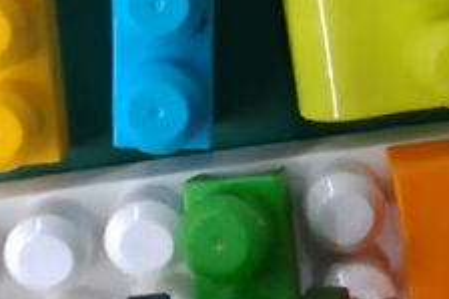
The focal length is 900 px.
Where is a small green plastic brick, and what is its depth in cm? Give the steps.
Position in the image: (235, 223)
Opposite edges: (184, 257), (294, 247)
Size in pixels = √((294 − 184)² + (257 − 247)²) = 110 px
True size ≈ 3.6 cm
Distance = focal length × true size / size in pixels = 900 × 3.6 / 110 = 29.5 cm
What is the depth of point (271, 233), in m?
0.28
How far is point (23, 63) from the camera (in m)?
0.30
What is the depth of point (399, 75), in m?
0.28
